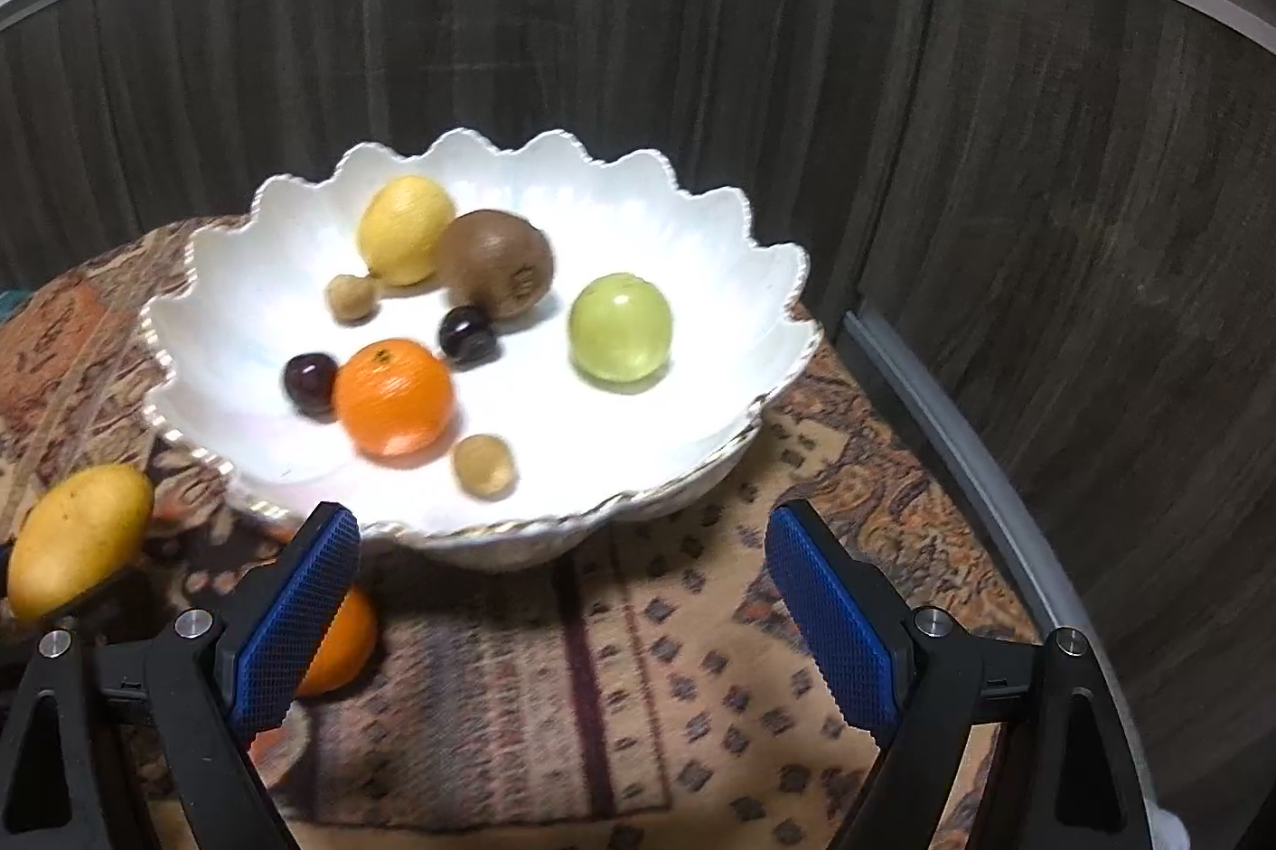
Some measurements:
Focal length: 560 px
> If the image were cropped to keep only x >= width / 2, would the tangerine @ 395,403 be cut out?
yes
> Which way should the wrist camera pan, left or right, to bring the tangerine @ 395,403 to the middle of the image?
left
